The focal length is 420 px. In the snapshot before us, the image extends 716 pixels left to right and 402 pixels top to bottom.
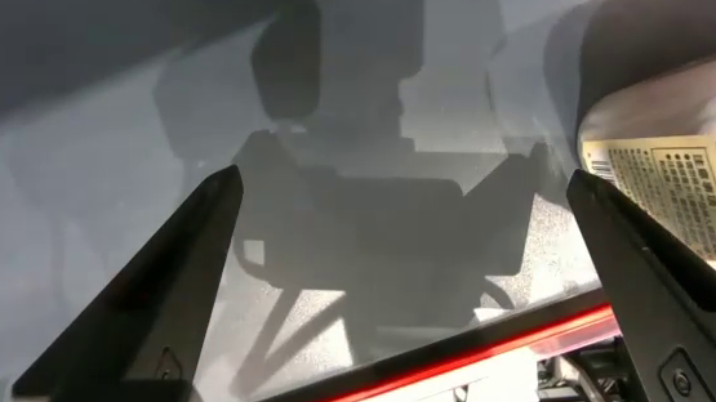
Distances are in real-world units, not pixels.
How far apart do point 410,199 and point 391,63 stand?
0.050 meters

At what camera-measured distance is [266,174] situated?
0.163m

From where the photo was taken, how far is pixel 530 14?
0.150 meters

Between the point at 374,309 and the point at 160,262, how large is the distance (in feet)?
0.294

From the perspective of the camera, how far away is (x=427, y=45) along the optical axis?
154mm

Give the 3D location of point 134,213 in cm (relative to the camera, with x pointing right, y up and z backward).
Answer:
(-8.6, -0.5, -16.8)

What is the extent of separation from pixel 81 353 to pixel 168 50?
0.124 meters

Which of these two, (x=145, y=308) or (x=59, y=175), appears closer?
(x=145, y=308)

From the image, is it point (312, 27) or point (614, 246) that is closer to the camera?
point (614, 246)

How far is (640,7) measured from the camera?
0.144m

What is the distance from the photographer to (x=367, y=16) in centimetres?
15.6

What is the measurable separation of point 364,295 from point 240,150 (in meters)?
0.072

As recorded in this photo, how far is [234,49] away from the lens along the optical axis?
161 mm

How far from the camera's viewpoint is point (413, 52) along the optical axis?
0.509 ft

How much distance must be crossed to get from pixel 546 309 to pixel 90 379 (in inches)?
5.71

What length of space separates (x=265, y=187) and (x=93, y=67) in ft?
0.262

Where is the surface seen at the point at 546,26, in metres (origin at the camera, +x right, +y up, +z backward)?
(0.068, 0.063, -0.150)

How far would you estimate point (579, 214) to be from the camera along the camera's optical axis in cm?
12.4

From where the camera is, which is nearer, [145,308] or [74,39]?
[145,308]

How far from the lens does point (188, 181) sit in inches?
6.52

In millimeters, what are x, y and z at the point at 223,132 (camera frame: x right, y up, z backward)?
(-50, 26, -163)
